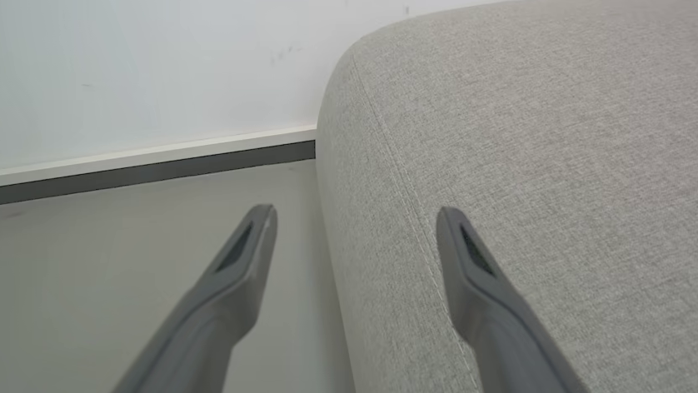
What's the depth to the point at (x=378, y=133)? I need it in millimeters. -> about 278 millimeters
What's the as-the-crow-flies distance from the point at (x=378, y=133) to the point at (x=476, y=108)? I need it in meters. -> about 0.066 meters
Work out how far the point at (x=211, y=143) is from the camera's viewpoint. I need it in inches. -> about 27.2 inches
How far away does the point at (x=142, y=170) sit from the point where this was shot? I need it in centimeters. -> about 70.7 centimeters
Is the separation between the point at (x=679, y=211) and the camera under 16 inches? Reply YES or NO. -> YES
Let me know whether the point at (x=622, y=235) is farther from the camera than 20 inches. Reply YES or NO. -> NO
